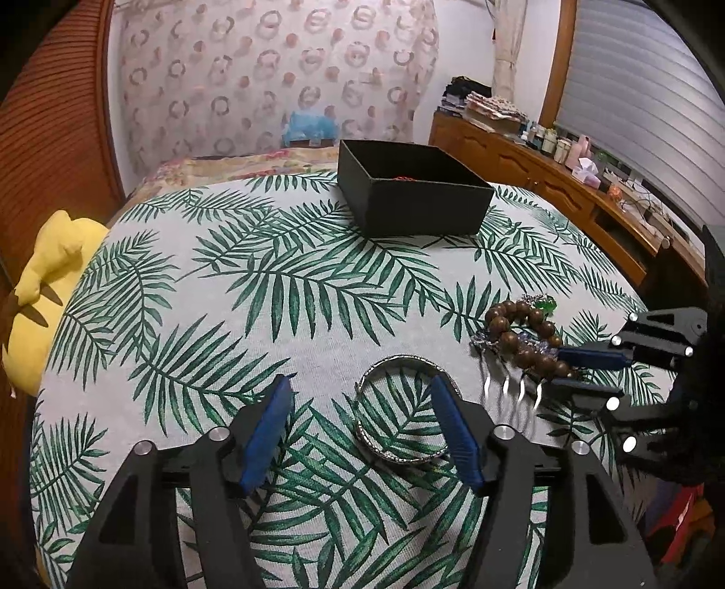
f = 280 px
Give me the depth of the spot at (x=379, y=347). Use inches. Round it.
Looks like 7 in.
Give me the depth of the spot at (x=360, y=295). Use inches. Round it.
Looks like 8 in.
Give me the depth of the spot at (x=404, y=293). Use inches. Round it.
Looks like 8 in.
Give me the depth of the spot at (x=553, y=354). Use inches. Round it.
Looks like 6 in.
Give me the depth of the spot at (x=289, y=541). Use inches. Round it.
Looks like 4 in.
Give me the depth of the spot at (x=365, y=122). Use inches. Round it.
Looks like 69 in.
